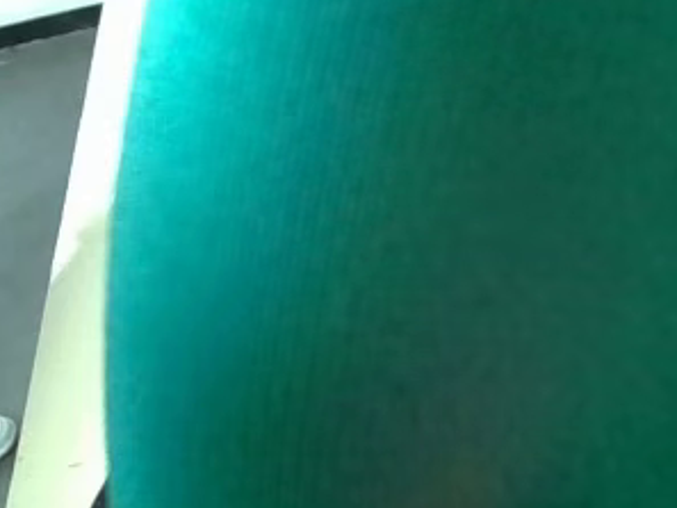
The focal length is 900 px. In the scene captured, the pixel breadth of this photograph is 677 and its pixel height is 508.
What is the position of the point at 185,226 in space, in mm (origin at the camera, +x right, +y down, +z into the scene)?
(-9, -2, 51)

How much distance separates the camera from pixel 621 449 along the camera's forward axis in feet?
0.21

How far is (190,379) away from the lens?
0.175ft

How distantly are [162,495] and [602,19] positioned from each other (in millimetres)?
39

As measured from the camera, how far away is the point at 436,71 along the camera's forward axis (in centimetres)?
5.2

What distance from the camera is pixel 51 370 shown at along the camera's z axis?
347mm

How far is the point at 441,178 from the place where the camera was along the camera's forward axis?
2.13 inches

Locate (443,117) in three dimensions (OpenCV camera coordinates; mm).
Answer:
(6, -8, 53)

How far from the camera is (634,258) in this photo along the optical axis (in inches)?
2.36

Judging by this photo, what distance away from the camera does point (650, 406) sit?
64 millimetres

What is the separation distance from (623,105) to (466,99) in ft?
0.03

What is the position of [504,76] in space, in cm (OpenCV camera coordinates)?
(1.0, -1.0, 5.3)

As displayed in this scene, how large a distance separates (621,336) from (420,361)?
0.01 meters

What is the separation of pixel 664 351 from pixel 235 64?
35 mm

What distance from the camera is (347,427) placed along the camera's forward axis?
2.24 inches

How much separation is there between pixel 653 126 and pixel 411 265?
0.02 metres

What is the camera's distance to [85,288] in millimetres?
375
